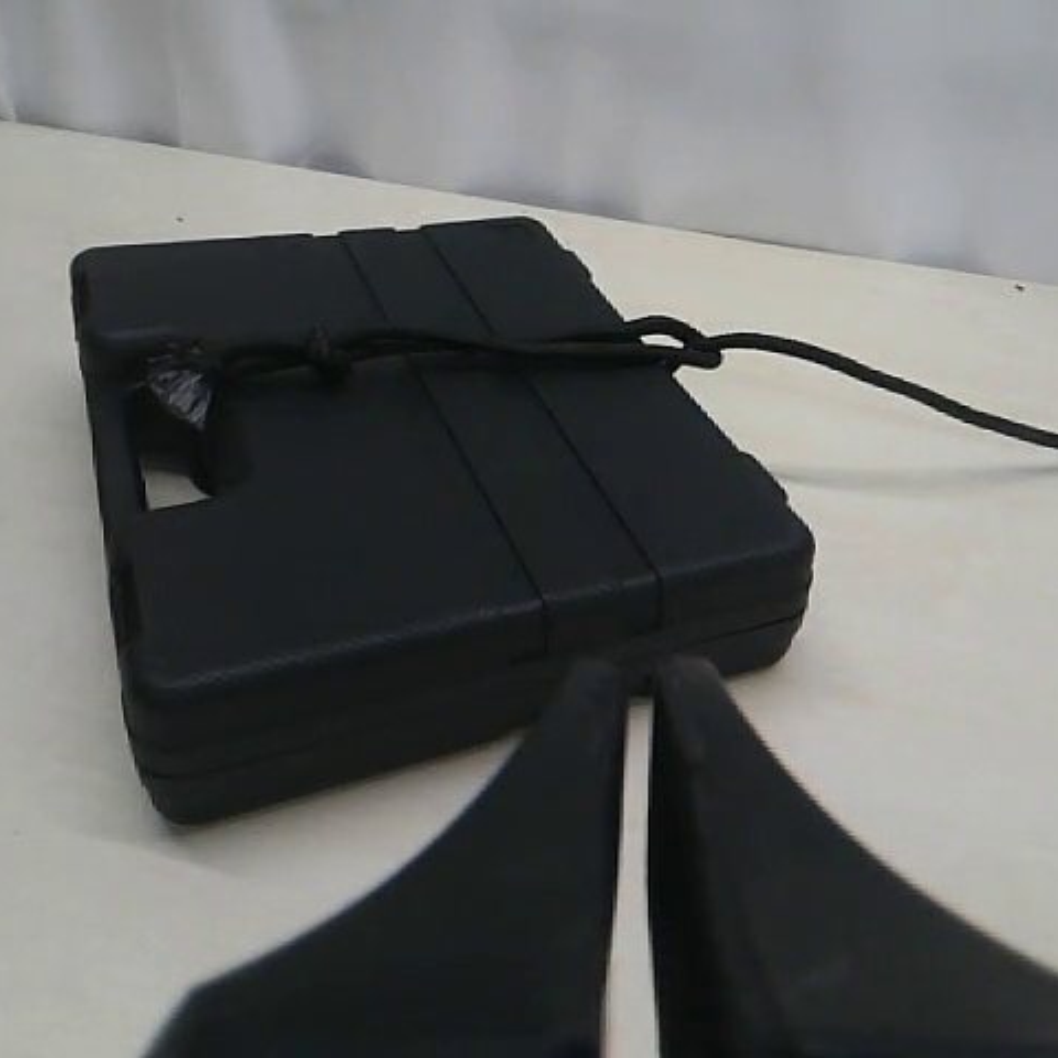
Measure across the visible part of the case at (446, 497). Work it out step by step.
True size ≈ 21.2 cm
Endpoints: (107, 540), (752, 459)
Size in the image = √((752 − 107)² + (540 − 459)²) = 650 px
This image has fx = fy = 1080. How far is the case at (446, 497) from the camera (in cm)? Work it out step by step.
Distance from the camera = focal length × true size / size in the image = 1080 × 21.2 / 650 = 35.2 cm
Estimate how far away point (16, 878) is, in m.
0.292
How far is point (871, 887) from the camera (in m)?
0.073
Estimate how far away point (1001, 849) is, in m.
0.329
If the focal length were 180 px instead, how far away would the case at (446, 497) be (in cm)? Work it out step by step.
Distance from the camera = focal length × true size / size in the image = 180 × 21.2 / 650 = 5.9 cm
